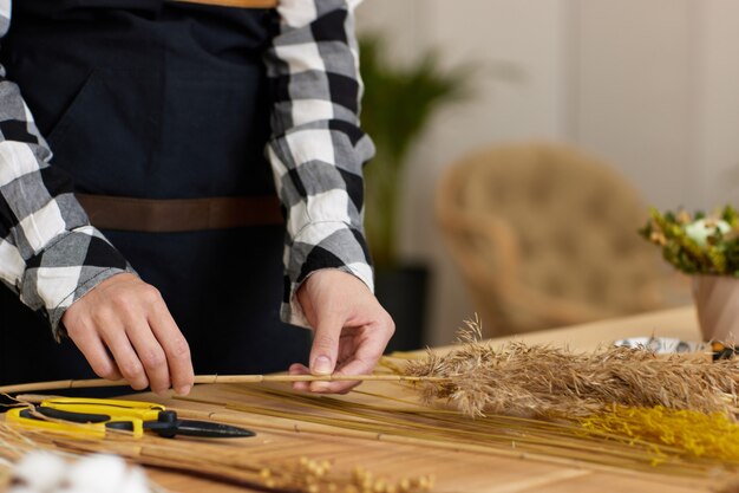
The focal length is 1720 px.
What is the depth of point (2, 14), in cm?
181.6
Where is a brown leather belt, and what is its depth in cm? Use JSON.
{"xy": [180, 213], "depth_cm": 194.9}
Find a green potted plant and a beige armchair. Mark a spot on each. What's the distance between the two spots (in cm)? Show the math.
Green potted plant: pixel (384, 174), depth ≈ 458.2 cm
Beige armchair: pixel (547, 239), depth ≈ 433.4 cm
Gap in the image plane ≈ 44.3 cm
Depth gap = 458.2 - 433.4 = 24.8 cm
Distance = sqrt(gap in the image plane^2 + depth gap^2) = sqrt(44.3^2 + 24.8^2) = 50.8 cm
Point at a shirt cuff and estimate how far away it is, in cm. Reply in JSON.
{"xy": [69, 272], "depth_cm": 166.6}
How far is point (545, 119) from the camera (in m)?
4.623
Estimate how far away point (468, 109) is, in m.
4.747
